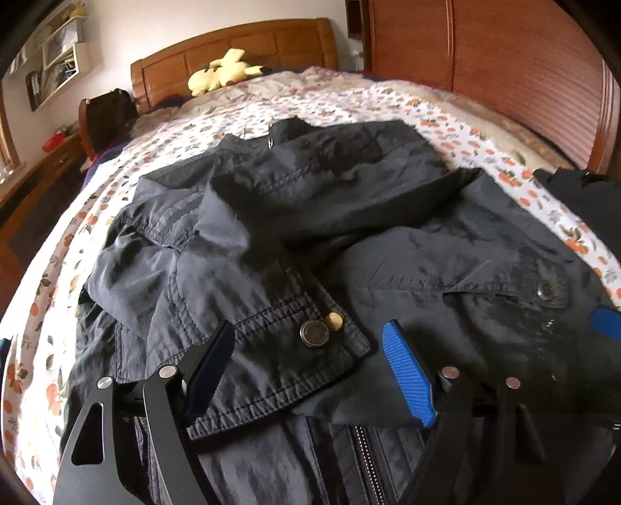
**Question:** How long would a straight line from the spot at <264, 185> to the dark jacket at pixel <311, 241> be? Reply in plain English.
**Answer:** I'd say 93 mm.

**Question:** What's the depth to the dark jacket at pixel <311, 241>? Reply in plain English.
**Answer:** 180 mm.

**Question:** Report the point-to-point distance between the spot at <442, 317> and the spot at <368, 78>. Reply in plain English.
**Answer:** Best guess: 1423 mm.

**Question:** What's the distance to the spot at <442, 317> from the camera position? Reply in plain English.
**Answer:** I'd estimate 115 mm.

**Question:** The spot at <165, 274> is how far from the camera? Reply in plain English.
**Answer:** About 190 mm from the camera.

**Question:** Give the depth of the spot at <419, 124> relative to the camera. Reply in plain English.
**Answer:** Depth: 442 mm.

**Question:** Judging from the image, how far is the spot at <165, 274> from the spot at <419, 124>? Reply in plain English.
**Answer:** It comes to 565 mm.

